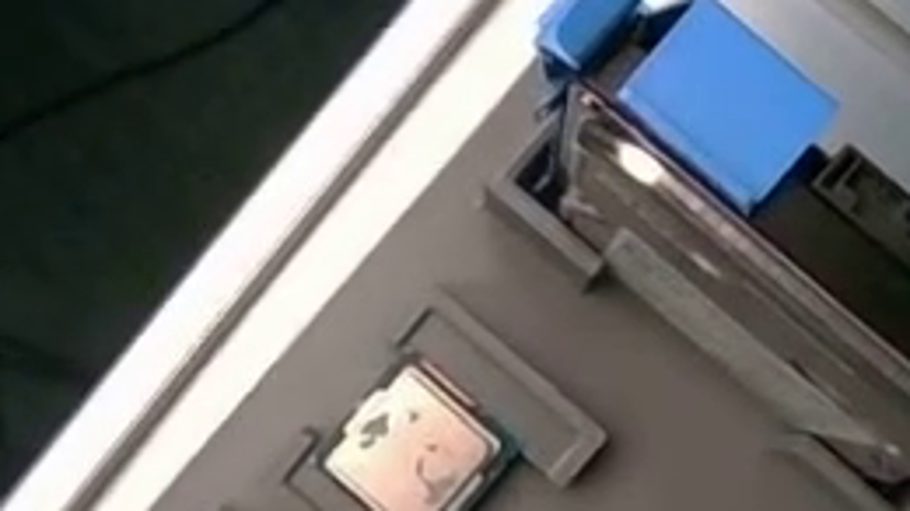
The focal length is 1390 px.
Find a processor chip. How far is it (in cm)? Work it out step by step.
Location: (411, 456)
Edge pixels: (361, 404), (468, 505)
Apparent size = √((468 - 361)² + (505 - 404)²) = 147 px
Physical size ≈ 3.5 cm
Distance = focal length × physical size / apparent size = 1390 × 3.5 / 147 = 33.1 cm
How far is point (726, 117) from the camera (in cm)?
19.7
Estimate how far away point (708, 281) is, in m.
0.238
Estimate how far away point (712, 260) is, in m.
0.222
